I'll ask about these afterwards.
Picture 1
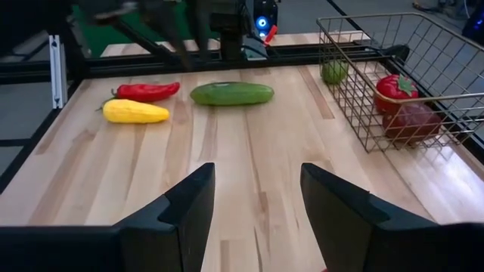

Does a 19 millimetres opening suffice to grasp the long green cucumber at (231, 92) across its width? Nope
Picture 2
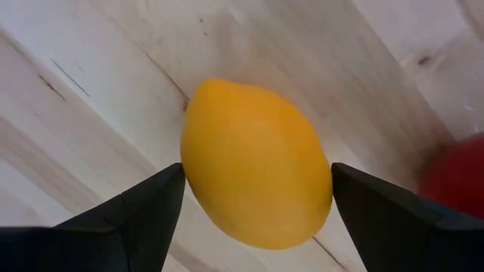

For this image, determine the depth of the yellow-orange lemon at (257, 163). About 89 millimetres
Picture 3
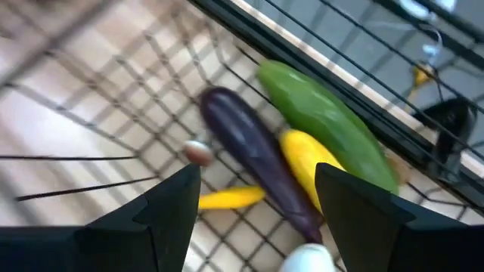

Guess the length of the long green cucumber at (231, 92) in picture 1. About 165 millimetres
